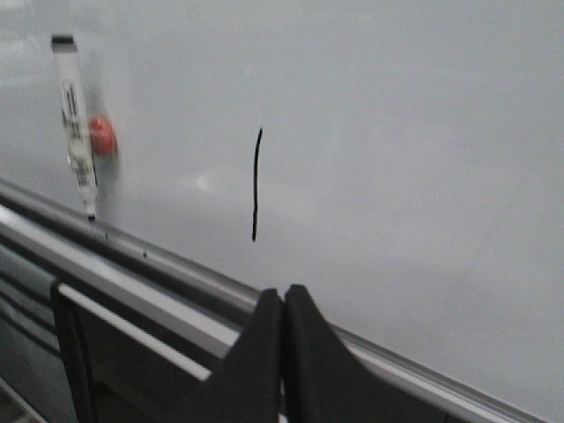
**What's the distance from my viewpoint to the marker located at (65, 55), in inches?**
It's roughly 10.8 in from the lens.

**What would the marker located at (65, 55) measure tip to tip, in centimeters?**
Roughly 13.6 cm at its longest.

